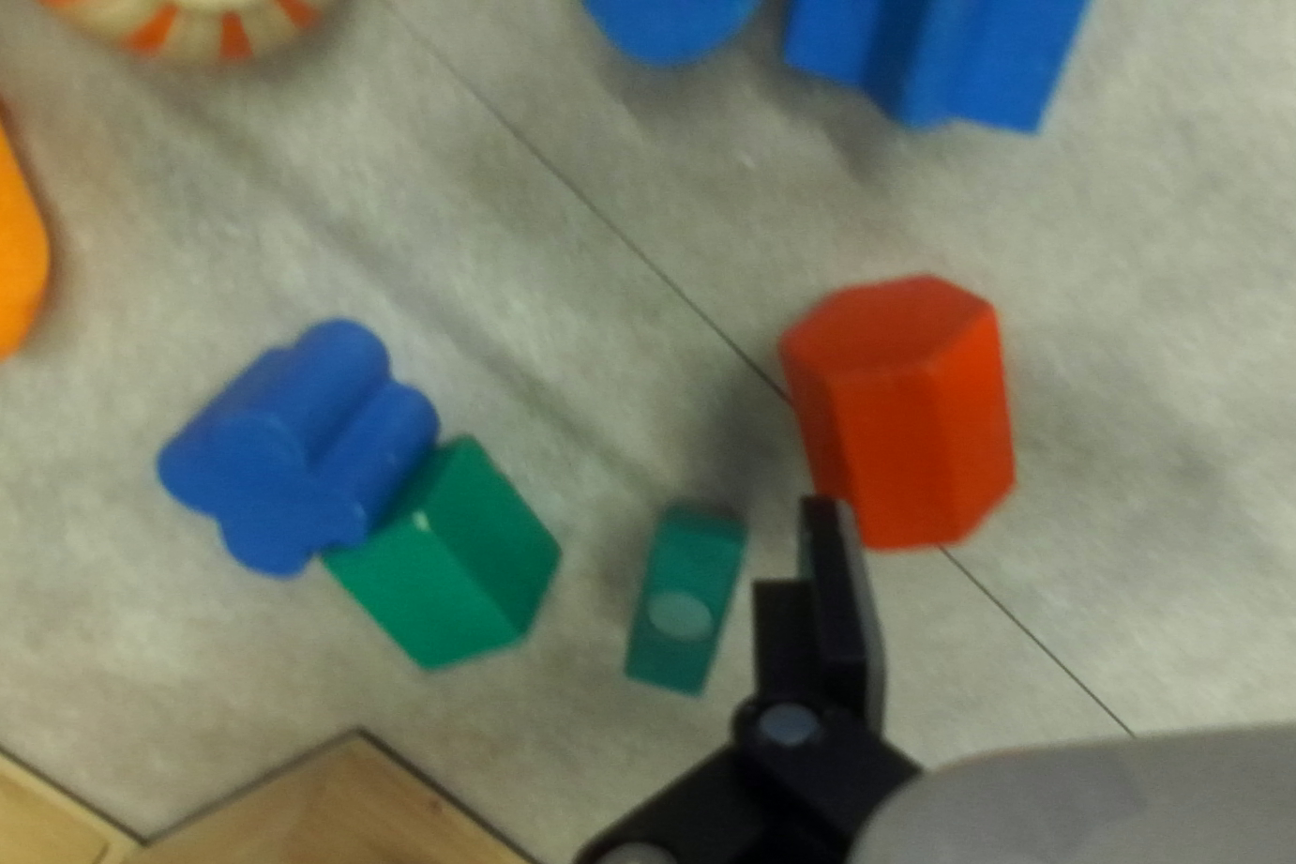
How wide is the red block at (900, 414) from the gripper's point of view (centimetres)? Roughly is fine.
Approximately 4cm
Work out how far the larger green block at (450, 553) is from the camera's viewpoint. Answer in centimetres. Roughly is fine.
Approximately 22cm
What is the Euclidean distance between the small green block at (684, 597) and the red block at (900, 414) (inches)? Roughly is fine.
Approximately 3in
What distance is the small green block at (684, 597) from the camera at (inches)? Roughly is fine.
Approximately 9in
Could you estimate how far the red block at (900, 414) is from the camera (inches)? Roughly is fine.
Approximately 7in
